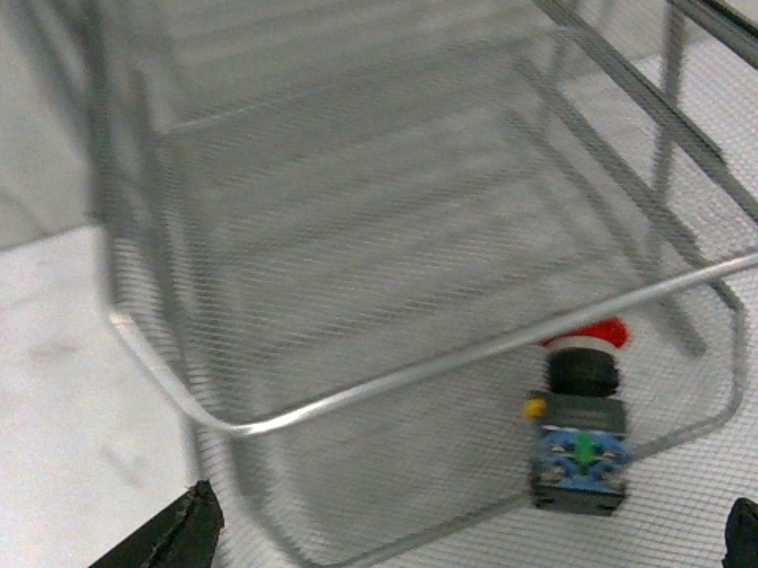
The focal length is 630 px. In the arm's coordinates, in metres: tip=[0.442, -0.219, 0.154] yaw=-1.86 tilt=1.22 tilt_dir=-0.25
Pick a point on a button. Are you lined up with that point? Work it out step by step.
Button: pixel (583, 432)
Spot straight below the gripper: below the image
Offset right in the image ≈ 0.058 m
Offset up in the image ≈ 0.104 m
Image right, in the arm's axes = (cos(yaw), sin(yaw)) = (cos(-1.86), sin(-1.86)) = (-0.285, -0.958)
Image up, in the arm's axes = (-sin(yaw), cos(yaw)) = (0.958, -0.285)
Move = offset right · image right + offset up · image up = 0.058 · (-0.285, -0.958) + 0.104 · (0.958, -0.285) = (0.083, -0.085) m
Target = tip + move = (0.442, -0.219) + (0.083, -0.085) = (0.525, -0.304) m
Length of the move = √(0.083² + (-0.085)²) = 0.119 m
Lined up (within 0.02 m)? 0.119 ≥ 0.02, so no
